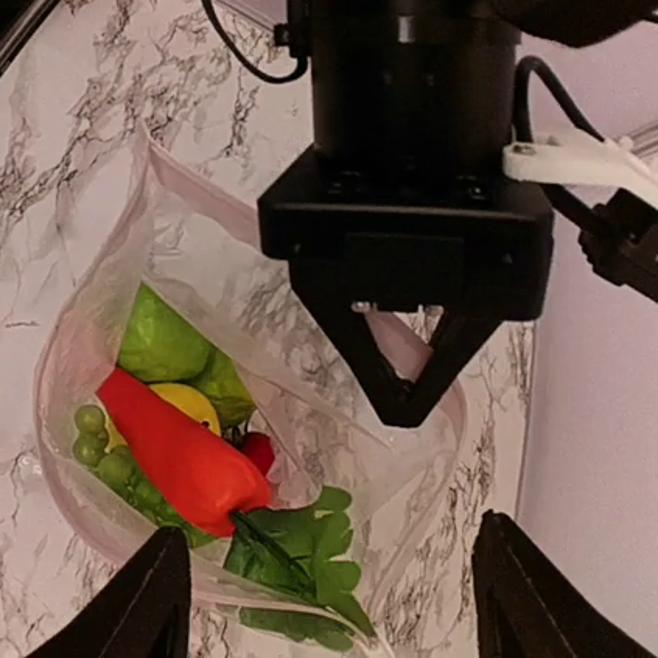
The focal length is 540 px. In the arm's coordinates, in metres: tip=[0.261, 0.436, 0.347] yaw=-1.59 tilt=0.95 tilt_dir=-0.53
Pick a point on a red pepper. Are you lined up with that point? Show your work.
Red pepper: pixel (179, 448)
Where the gripper would land, going straight down: (74, 473)
Error right in the picture ≈ 0.029 m
Error up in the picture ≈ 0.022 m
Picture right, in the arm's axes = (cos(yaw), sin(yaw)) = (cos(-1.59), sin(-1.59)) = (-0.019, -1.000)
Picture up, in the arm's axes = (-sin(yaw), cos(yaw)) = (1.000, -0.019)
Move = error right × picture right + error up × picture up = 0.029 × (-0.019, -1.000) + 0.022 × (1.000, -0.019) = (0.021, -0.029) m
Target = tip + move = (0.261, 0.436) + (0.021, -0.029) = (0.282, 0.407) m
Distance to move = √(0.021² + (-0.029)²) = 0.036 m
Lined up (within 0.02 m)? 0.036 ≥ 0.02, so no
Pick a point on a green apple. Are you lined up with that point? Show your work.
Green apple: pixel (161, 338)
Where the gripper would land, going straight down: (74, 473)
Error right in the picture ≈ 0.037 m
Error up in the picture ≈ 0.092 m
Picture right, in the arm's axes = (cos(yaw), sin(yaw)) = (cos(-1.59), sin(-1.59)) = (-0.019, -1.000)
Picture up, in the arm's axes = (-sin(yaw), cos(yaw)) = (1.000, -0.019)
Move = error right × picture right + error up × picture up = 0.037 × (-0.019, -1.000) + 0.092 × (1.000, -0.019) = (0.091, -0.039) m
Target = tip + move = (0.261, 0.436) + (0.091, -0.039) = (0.352, 0.397) m
Distance to move = √(0.091² + (-0.039)²) = 0.099 m
Lined up (within 0.02 m)? 0.099 ≥ 0.02, so no
